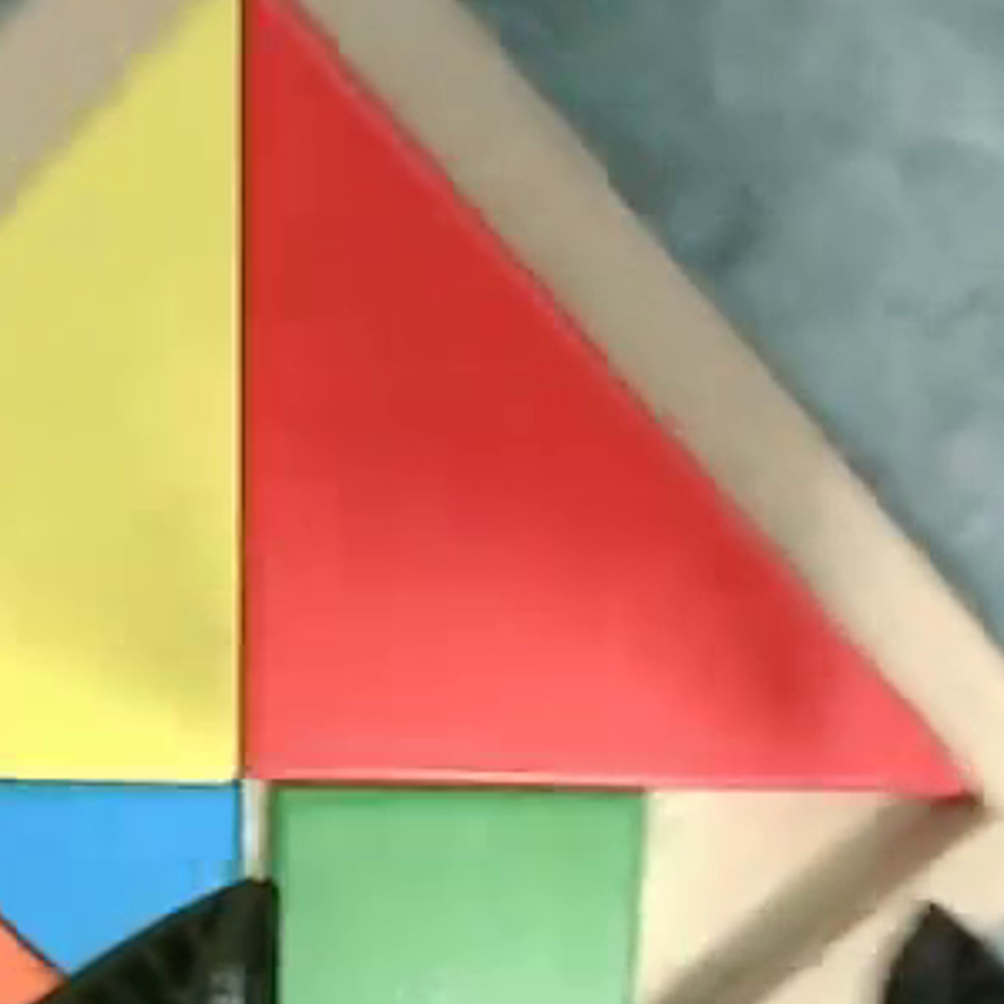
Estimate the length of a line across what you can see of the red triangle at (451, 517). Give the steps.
Actual size ≈ 4.4 cm
Edge pixels: (245, 699), (616, 373)
Size in pixels = sqrt((616 - 245)^2 + (699 - 373)^2) = 494 px
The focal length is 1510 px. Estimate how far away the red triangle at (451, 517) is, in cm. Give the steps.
Depth = focal length * actual size / size in pixels = 1510 * 4.4 / 494 = 13.4 cm
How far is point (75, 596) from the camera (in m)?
0.135
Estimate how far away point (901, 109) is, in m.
0.133
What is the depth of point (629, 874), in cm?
14.2
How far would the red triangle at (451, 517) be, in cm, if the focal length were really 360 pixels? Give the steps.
Depth = focal length * actual size / size in pixels = 360 * 4.4 / 494 = 3.2 cm
